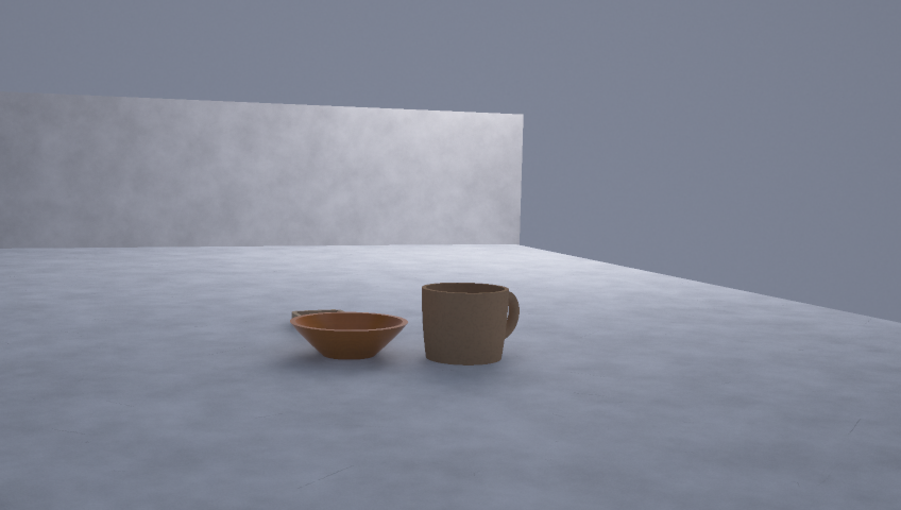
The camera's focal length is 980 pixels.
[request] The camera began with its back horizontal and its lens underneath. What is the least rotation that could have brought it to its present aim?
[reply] 85 deg
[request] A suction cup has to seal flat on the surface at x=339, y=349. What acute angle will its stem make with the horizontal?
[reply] 45 deg
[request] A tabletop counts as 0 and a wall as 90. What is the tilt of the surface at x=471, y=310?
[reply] 88 deg
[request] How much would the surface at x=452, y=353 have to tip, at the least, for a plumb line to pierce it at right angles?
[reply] 83 deg
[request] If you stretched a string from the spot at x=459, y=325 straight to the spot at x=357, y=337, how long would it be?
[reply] 3.3 inches
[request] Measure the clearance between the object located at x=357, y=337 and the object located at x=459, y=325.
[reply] 0.5 inches
